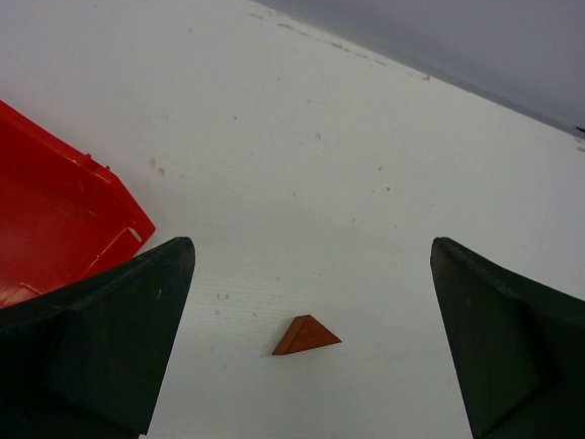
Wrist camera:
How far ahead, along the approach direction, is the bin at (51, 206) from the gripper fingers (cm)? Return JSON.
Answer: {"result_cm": 12.3}
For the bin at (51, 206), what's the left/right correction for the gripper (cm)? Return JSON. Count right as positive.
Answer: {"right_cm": -21.3}
